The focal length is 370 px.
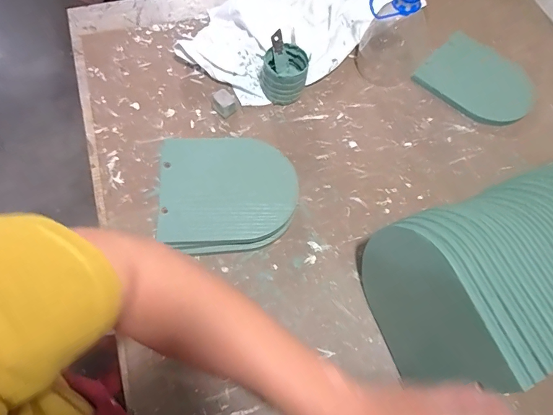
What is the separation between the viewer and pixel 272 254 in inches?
18.55

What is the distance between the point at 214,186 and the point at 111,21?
16.12 inches

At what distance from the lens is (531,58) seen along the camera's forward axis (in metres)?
0.649

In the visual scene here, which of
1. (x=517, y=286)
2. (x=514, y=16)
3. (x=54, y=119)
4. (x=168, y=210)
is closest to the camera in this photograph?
(x=517, y=286)

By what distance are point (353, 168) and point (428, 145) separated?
0.127 metres

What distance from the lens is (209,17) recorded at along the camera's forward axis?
640mm

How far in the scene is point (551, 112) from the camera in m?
0.593

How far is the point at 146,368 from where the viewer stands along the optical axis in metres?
0.409

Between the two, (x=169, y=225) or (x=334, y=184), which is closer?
(x=169, y=225)

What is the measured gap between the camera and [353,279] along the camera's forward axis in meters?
0.465

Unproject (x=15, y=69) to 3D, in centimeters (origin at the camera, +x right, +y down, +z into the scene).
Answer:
(-139.2, -73.7, 196.3)

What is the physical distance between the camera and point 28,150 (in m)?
1.779

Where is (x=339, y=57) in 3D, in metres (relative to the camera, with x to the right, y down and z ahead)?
(0.102, -0.241, 0.594)

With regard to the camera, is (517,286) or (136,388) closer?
(517,286)

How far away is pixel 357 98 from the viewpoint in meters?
0.587

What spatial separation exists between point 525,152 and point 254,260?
0.437 m

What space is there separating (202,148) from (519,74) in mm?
551

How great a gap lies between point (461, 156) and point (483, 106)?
110mm

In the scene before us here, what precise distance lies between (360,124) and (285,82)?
13.4 cm

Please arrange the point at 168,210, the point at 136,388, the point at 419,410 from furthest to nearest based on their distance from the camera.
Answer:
the point at 168,210
the point at 136,388
the point at 419,410

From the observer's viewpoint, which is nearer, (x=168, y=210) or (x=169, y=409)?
(x=169, y=409)

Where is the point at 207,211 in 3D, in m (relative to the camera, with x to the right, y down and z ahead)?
(-0.086, 0.005, 0.458)

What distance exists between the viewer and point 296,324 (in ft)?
1.437
